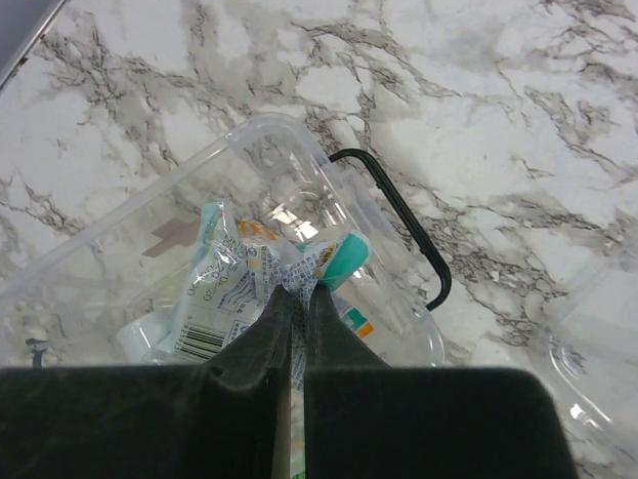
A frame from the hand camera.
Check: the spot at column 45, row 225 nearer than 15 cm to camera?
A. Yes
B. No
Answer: B
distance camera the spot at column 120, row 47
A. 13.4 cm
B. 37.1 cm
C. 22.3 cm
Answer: B
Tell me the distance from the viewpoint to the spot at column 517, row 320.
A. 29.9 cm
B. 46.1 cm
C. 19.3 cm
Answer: A
